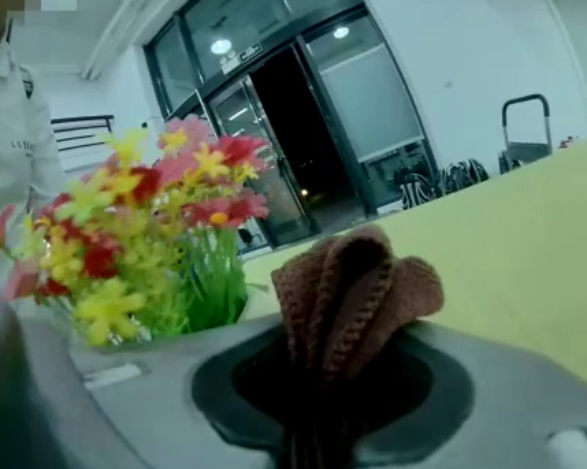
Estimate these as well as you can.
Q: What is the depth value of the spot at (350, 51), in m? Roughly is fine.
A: 1.9m.
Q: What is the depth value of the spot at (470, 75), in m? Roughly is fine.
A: 1.2m.
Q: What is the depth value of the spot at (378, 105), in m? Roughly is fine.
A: 2.0m.
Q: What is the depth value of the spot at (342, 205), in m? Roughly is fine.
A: 2.7m.
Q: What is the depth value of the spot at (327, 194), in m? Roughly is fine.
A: 2.7m.
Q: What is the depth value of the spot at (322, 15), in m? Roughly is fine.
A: 1.7m.
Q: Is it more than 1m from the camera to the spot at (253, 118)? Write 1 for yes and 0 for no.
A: 1
